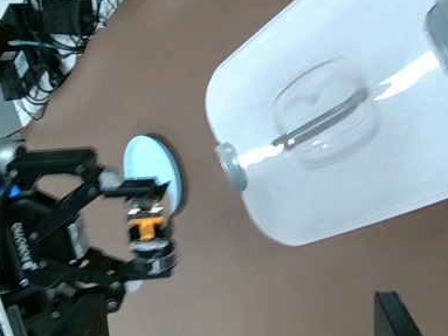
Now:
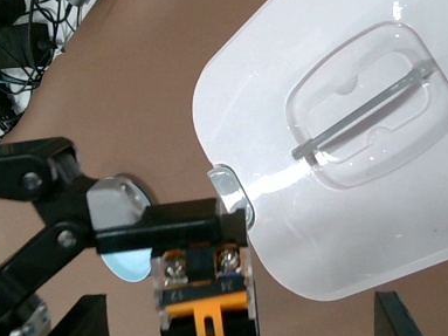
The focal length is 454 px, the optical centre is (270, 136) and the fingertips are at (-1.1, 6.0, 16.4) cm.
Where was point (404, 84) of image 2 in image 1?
[349, 103]
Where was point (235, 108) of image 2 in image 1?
[236, 103]
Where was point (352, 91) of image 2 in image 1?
[316, 103]
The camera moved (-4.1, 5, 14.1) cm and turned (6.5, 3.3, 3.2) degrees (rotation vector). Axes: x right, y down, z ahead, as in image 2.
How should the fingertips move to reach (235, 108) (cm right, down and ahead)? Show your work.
Same point in image 1: (236, 103)
Lens distortion: small
Corrected for the turn = (236, 103) rotated by (-6.5, -3.3, -3.2) degrees = (209, 157)
Shift in y = 157 - 108 = 49 px
Pixels from centre = 157 - 136 = 21 px
Depth = (focal length * move down - pixels from centre * move ahead) / shift = (454 * 5 - 21 * 14.1) / 49 = (2270 - 296.1) / 49 = 1973.9 / 49 = 40.3 cm
Right of the camera = (x - centre x) * depth / focal length = (235 - 270) * 40.3 / 454 = -3.1 cm
Down from the camera = (y - centre y) * depth / focal length = (108 - 136) * 40.3 / 454 = -2.5 cm
From the fingertips = (right, down, depth) - fingertips = (-3.1, -2.5, 40.3) - (-1.1, 6.0, 16.4) = (-2.0, -8.5, 23.9) cm
Would closing now pinch that exact spot? no
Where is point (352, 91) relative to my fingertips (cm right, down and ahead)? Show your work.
Same point in image 1: (316, 103)
Lens distortion: small
Corrected for the turn = (316, 103) rotated by (-6.5, -3.3, -3.2) degrees = (289, 153)
Shift in x = 289 - 352 = -63 px
Pixels from centre = 289 - 270 = 19 px
Depth = (focal length * move right - pixels from centre * move ahead) / shift = (454 * (-4.1) - 19 * 14.1) / (-63) = (-1861.4 - 267.9) / (-63) = -2129.3 / (-63) = 33.8 cm
Right of the camera = (x - centre x) * depth / focal length = (352 - 270) * 33.8 / 454 = 6.1 cm
Down from the camera = (y - centre y) * depth / focal length = (91 - 136) * 33.8 / 454 = -3.4 cm
From the fingertips = (right, down, depth) - fingertips = (6.1, -3.4, 33.8) - (-1.1, 6.0, 16.4) = (7.2, -9.4, 17.4) cm
Would closing now pinch that exact spot? no
